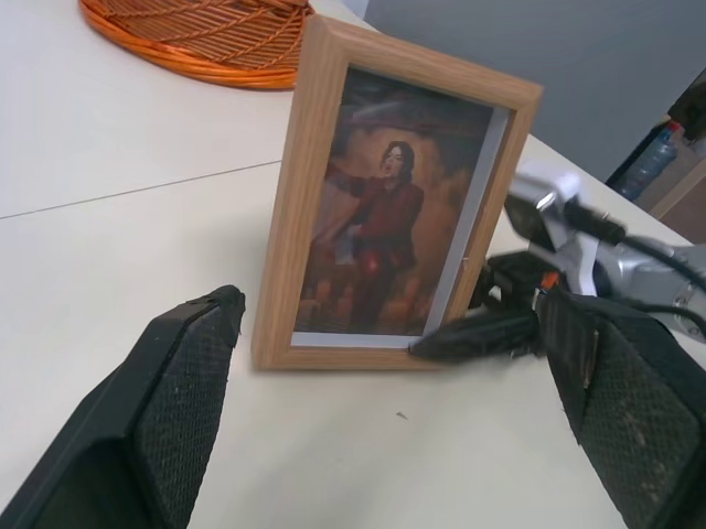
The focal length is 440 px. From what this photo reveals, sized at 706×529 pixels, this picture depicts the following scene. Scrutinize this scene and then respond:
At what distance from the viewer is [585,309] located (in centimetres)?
8.2

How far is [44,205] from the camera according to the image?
24.9 cm

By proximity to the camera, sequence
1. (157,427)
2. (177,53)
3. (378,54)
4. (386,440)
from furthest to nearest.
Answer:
(177,53), (386,440), (378,54), (157,427)

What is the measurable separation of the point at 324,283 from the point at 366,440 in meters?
0.084

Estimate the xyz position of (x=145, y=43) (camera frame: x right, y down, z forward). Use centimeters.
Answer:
(-19.6, -20.8, 40.5)

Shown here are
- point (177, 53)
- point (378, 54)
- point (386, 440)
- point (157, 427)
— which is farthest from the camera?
point (177, 53)

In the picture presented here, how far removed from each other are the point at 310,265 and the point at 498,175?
0.327ft

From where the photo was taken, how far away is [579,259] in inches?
9.83

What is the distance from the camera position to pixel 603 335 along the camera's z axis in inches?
2.94

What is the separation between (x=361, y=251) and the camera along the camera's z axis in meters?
0.207

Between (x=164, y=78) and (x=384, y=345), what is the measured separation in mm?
330

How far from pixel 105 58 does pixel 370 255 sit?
34.6 centimetres

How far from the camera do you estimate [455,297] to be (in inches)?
9.27

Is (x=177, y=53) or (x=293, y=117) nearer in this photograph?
(x=293, y=117)

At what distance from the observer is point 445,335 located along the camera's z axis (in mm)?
234

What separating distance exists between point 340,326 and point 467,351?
2.84 inches

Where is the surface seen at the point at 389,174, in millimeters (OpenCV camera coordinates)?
(16, -40, 195)

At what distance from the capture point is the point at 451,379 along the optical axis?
0.269m

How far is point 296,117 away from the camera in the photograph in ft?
0.560

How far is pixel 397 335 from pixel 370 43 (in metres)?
0.143

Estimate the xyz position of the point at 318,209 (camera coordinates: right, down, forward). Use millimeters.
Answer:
(-15, -24, 188)

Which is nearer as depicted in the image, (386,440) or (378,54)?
(378,54)
